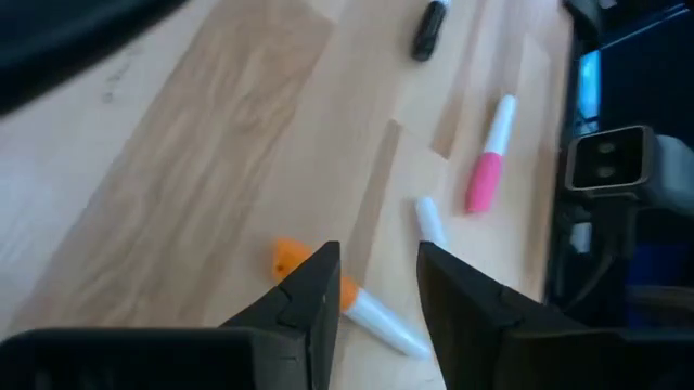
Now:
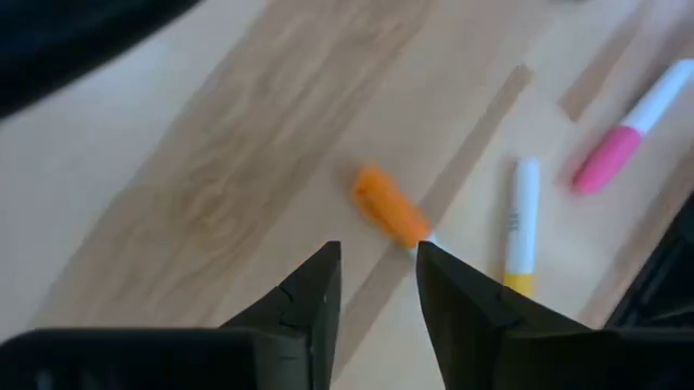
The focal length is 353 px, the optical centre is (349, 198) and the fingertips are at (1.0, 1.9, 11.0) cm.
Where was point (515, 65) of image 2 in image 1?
[386, 122]
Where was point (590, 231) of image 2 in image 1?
[494, 245]
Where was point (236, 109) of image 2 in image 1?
[130, 223]
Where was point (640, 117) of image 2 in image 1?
[495, 143]
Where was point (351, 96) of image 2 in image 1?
[249, 179]
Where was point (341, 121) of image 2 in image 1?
[244, 205]
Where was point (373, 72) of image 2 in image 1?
[265, 152]
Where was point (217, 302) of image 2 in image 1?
out of view
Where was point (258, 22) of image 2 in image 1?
[140, 133]
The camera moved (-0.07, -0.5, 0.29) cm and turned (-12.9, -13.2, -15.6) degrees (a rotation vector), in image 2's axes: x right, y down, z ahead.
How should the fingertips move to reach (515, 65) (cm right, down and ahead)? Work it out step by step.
Match in image 1: (386, 122)
Lens distortion: small, but the parallax is too slight for a reliable depth
Depth by eye ≈ 14.7 cm
Right of the camera = (x − centre x) × depth ÷ focal length = (515 − 349) × 14.7 ÷ 353 = 6.9 cm
Down from the camera = (y − centre y) × depth ÷ focal length = (65 − 198) × 14.7 ÷ 353 = -5.5 cm
From the fingertips = (right, down, depth) − fingertips = (6.9, -5.5, 14.7) − (1.0, 1.9, 11.0) = (5.9, -7.4, 3.7) cm
Would closing now pinch that exact spot? no
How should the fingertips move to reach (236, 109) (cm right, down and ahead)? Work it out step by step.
Match in image 1: (130, 223)
Lens distortion: small
Without the rotation = (130, 223) rotated by (12.9, 13.2, 15.6) degrees = (237, 100)
Disparity in y = 100 − 109 = -9 px, too small to triangulate
Depth by eye ≈ 11.6 cm
Right of the camera = (x − centre x) × depth ÷ focal length = (236 − 349) × 11.6 ÷ 353 = -3.7 cm
Down from the camera = (y − centre y) × depth ÷ focal length = (109 − 198) × 11.6 ÷ 353 = -2.9 cm
From the fingertips = (right, down, depth) − fingertips = (-3.7, -2.9, 11.6) − (1.0, 1.9, 11.0) = (-4.7, -4.8, 0.6) cm
Would closing now pinch that exact spot? no
